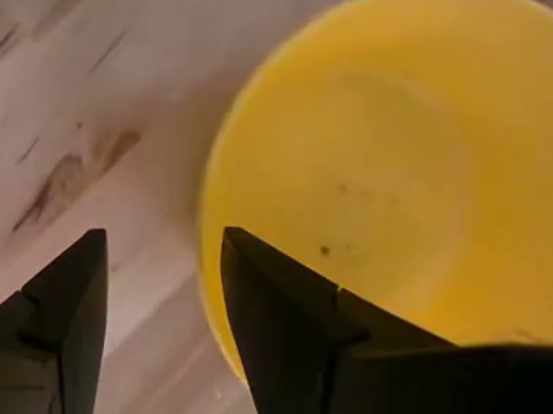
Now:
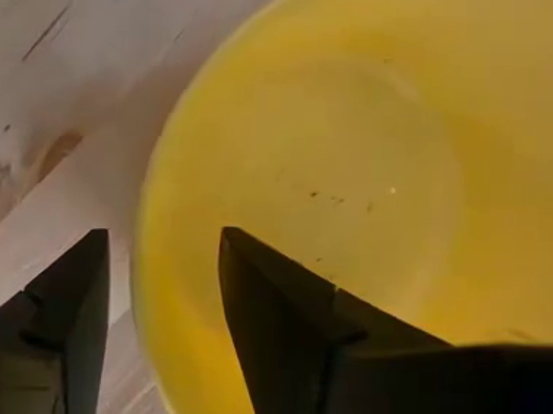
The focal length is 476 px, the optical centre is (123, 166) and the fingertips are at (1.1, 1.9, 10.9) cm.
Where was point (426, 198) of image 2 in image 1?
[445, 198]
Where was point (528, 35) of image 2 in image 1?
[533, 55]
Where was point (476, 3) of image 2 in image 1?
[484, 27]
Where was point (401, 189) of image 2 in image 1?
[422, 186]
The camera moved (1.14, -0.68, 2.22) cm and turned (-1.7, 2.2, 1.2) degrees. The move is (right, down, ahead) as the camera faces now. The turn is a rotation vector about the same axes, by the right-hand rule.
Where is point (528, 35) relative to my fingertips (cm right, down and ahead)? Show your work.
Same point in image 1: (533, 55)
Lens distortion: small
Corrected for the turn = (533, 55) rotated by (1.7, -2.2, -1.2) degrees = (503, 36)
Parallax in x = 503 - 528 = -25 px
Pixels from centre = 503 - 123 = 380 px
Depth = (focal length * move right - pixels from centre * move ahead) / parallax = (476 * 1.14 - 380 * 2.22) / (-25) = (542.64 - 843.6) / (-25) = -300.96 / (-25) = 12.0 cm
Right of the camera: about 10.4 cm
Down from the camera: about -3.3 cm
Offset = (right, down, depth) - fingertips = (10.4, -3.3, 12.0) - (1.1, 1.9, 10.9) = (9.3, -5.2, 1.1) cm
Would closing now pinch that exact spot? no
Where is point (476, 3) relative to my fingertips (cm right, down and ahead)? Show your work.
Same point in image 1: (484, 27)
Lens distortion: small, but there's too little parallax to triangulate reliably
Estimated depth: about 11.7 cm
Right of the camera: about 8.8 cm
Down from the camera: about -4.1 cm
Offset = (right, down, depth) - fingertips = (8.8, -4.1, 11.7) - (1.1, 1.9, 10.9) = (7.7, -6.0, 0.8) cm
Would closing now pinch that exact spot? no
